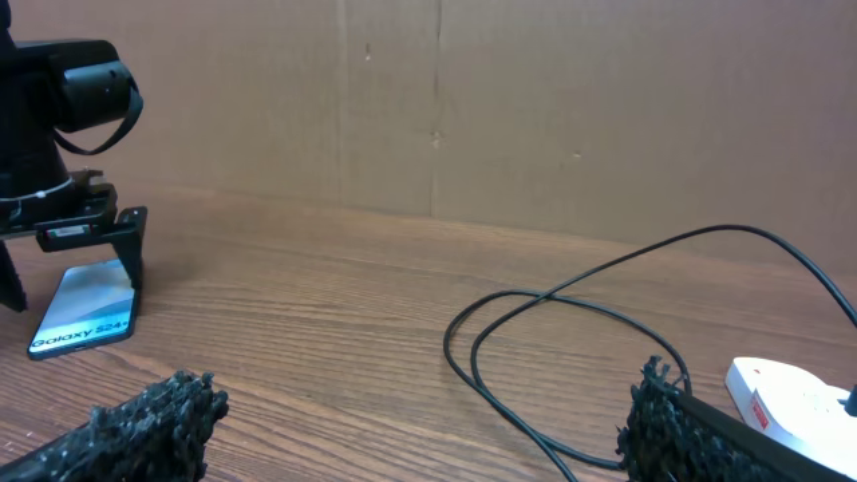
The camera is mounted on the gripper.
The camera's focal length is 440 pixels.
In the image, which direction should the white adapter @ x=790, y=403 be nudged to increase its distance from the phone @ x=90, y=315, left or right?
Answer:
right
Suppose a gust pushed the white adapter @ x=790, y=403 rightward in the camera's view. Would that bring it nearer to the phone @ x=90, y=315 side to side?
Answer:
no
